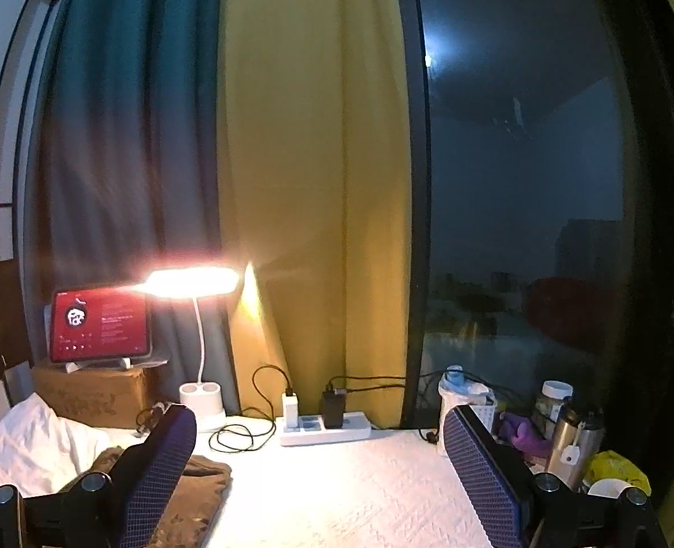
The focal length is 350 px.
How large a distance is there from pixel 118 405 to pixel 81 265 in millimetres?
357

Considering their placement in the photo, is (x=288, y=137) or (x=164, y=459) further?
(x=288, y=137)

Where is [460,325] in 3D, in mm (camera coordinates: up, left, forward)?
(-100, -252, 680)

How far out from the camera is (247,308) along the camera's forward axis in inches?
24.63

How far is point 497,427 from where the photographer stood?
61.4cm

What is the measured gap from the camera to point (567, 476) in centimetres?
37.0

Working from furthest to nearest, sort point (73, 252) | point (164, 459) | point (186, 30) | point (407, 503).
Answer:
1. point (73, 252)
2. point (186, 30)
3. point (407, 503)
4. point (164, 459)

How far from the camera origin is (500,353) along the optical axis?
68.2cm

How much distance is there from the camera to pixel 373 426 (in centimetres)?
67.6

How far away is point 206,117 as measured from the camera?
0.58 metres

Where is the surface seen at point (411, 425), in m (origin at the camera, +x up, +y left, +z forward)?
(-0.313, -0.160, 0.674)

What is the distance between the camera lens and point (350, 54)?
1.749ft

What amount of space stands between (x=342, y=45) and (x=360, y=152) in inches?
8.69

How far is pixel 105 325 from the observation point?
615 mm

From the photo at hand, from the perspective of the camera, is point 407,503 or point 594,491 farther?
point 407,503

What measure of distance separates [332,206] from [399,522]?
533 mm

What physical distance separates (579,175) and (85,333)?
126.8 cm

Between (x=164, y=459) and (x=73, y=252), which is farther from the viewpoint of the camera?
(x=73, y=252)

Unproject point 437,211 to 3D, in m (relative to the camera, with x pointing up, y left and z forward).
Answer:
(0.126, -0.196, 0.663)

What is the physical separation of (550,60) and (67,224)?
131.7cm

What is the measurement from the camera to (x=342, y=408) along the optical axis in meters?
0.63

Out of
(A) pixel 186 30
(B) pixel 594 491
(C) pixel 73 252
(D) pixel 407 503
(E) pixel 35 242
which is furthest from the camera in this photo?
(C) pixel 73 252

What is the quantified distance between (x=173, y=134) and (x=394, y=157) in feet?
1.31
